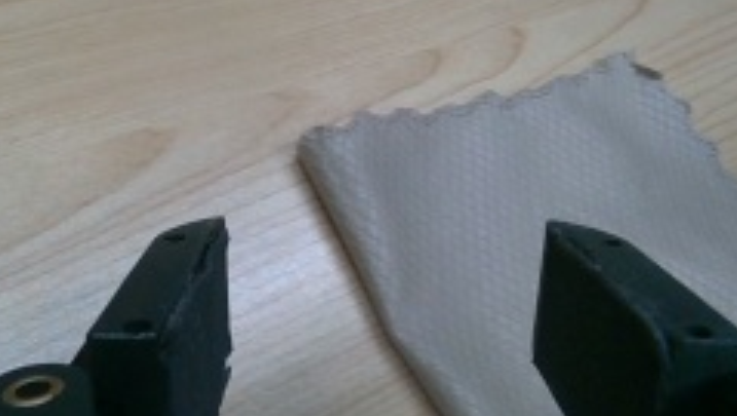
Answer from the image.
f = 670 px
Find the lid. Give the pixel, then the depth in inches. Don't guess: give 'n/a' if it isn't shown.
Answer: n/a
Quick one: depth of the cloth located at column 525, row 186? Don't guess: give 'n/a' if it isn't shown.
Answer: Looks like 7.0 inches.
